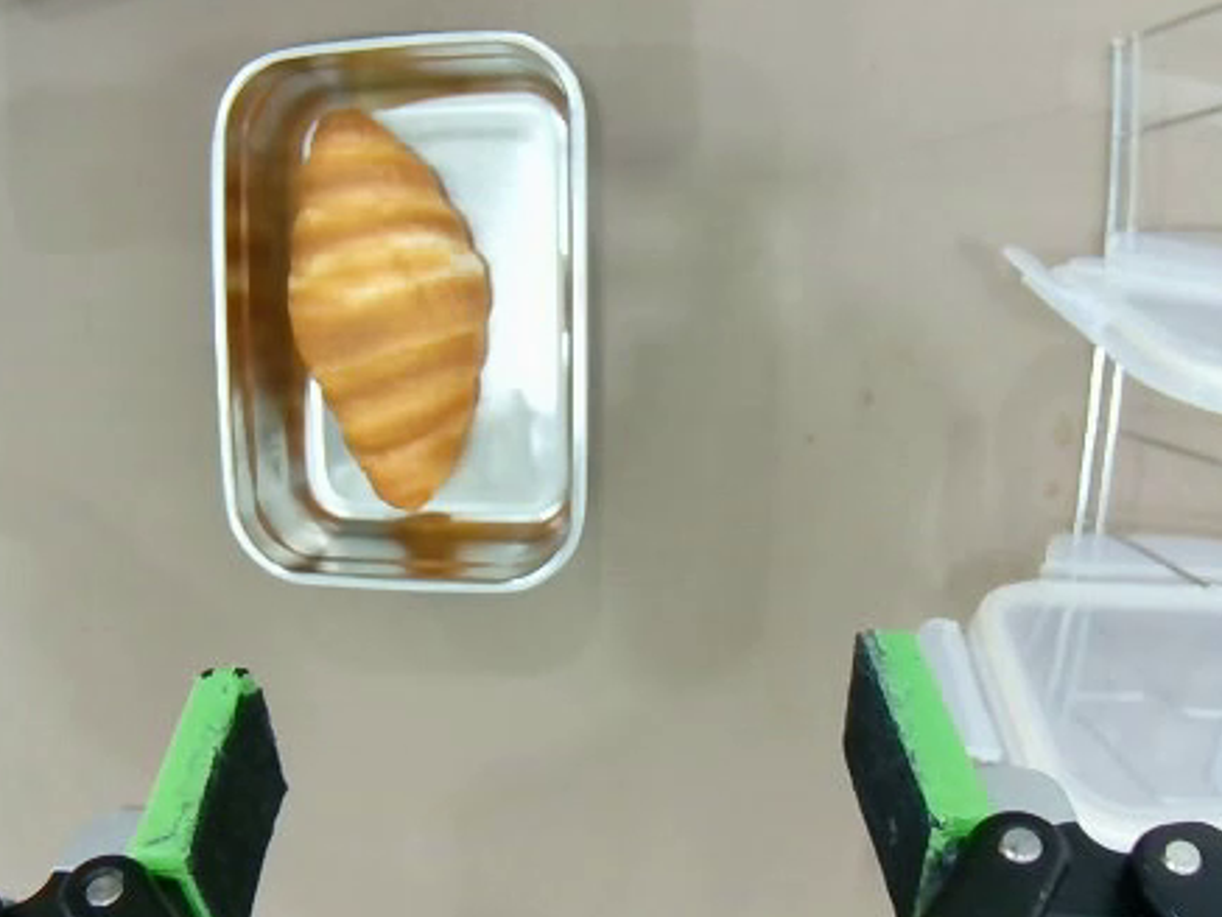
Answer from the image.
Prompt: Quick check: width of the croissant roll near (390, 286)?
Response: 7.0 cm

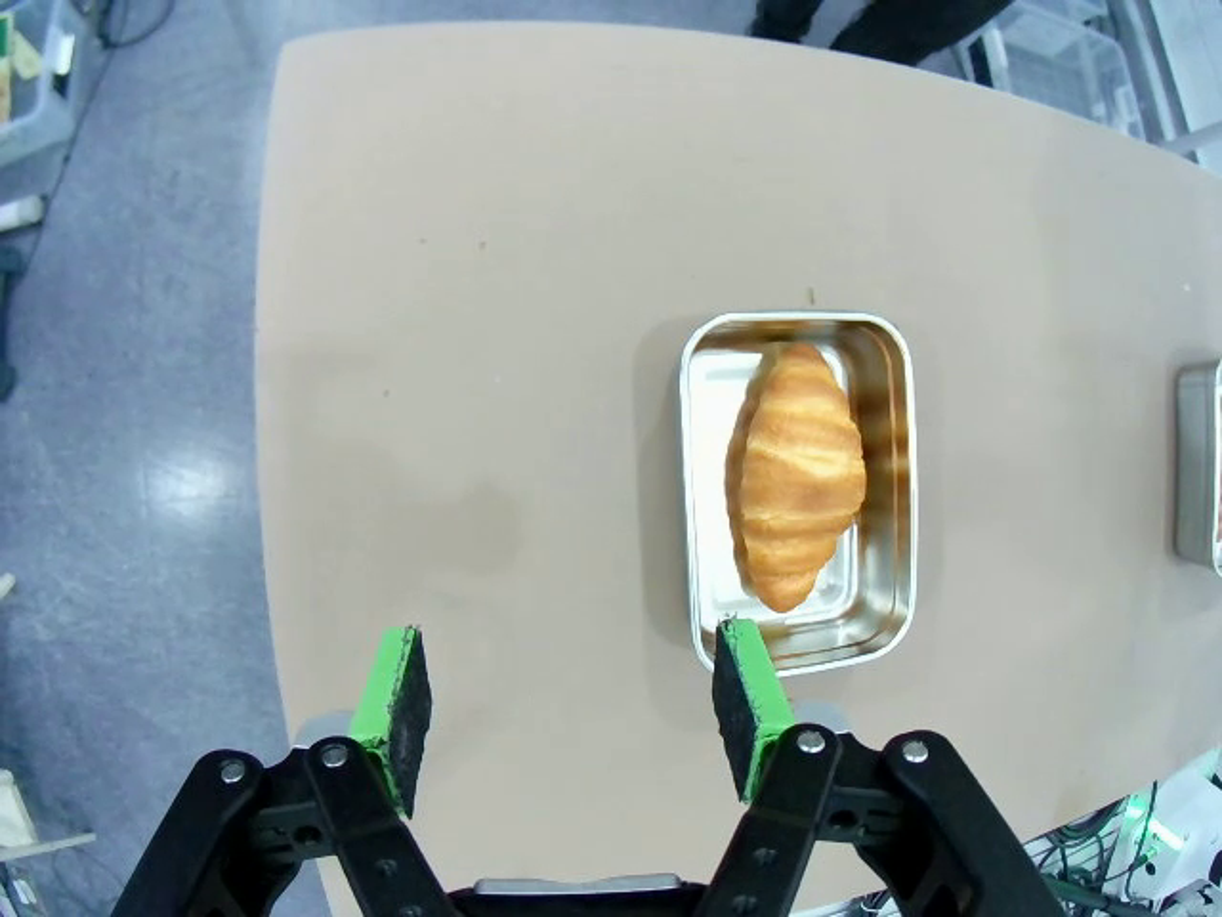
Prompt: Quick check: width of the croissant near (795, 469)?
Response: 7.6 cm

